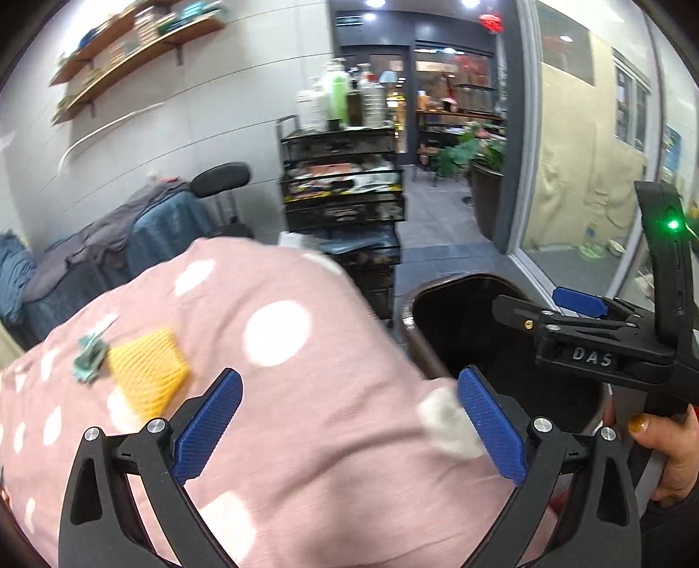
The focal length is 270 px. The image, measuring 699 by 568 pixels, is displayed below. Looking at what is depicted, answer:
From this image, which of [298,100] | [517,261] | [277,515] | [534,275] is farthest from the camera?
[517,261]

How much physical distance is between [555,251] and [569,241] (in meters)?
0.215

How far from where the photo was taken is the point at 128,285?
14.19 inches

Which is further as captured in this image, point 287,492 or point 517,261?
point 517,261

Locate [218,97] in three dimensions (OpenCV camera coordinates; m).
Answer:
(-0.613, -0.880, 0.933)

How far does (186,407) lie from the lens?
75 mm

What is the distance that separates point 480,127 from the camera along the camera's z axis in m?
1.941

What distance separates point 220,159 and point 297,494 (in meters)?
1.382

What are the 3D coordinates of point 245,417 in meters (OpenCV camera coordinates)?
(-0.089, 0.113, 0.199)

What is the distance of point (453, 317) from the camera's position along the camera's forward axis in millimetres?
416

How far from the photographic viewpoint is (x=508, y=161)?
4.140 feet

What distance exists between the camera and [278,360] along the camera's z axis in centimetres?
22.1

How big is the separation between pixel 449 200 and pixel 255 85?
2305 mm

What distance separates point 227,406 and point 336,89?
3.101 ft

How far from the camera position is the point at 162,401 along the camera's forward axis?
203 millimetres

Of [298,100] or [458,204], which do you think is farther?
[458,204]

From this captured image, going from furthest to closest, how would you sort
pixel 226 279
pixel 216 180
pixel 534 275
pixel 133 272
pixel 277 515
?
pixel 534 275 > pixel 216 180 > pixel 133 272 > pixel 226 279 > pixel 277 515

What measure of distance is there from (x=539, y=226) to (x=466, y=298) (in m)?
1.451

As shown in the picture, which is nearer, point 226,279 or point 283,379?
point 283,379

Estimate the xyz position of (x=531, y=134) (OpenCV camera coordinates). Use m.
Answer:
(0.976, -0.820, 1.049)

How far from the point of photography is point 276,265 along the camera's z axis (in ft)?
1.074

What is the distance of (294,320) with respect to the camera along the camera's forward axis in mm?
252

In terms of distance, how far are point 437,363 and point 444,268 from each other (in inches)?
53.60
